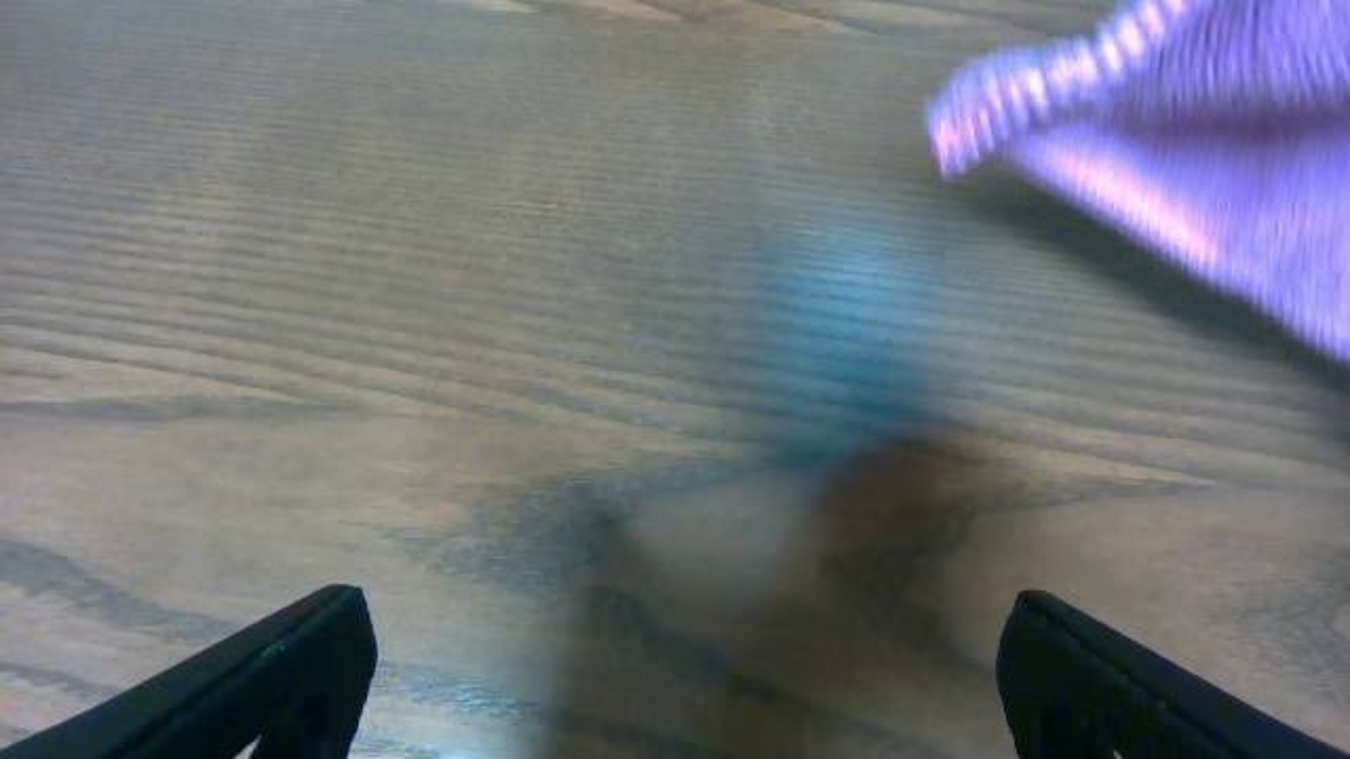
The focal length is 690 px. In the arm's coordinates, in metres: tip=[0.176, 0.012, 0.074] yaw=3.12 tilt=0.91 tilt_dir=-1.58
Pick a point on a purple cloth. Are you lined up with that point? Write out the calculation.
Purple cloth: pixel (1169, 117)
Spot straight below the gripper: (677, 663)
Gap right in the image: about 0.169 m
Gap up in the image: about 0.177 m
Image right, in the arm's axes = (cos(yaw), sin(yaw)) = (cos(3.12), sin(3.12)) = (-1.000, 0.022)
Image up, in the arm's axes = (-sin(yaw), cos(yaw)) = (-0.022, -1.000)
Move = gap right * image right + gap up * image up = 0.169 * (-1.000, 0.022) + 0.177 * (-0.022, -1.000) = (-0.173, -0.173) m
Goal = tip + move = (0.176, 0.012) + (-0.173, -0.173) = (0.003, -0.161) m
Length of the move = sqrt((-0.173)^2 + (-0.173)^2) = 0.245 m
Lined up (within 0.02 m)? 0.245 >= 0.02, so no
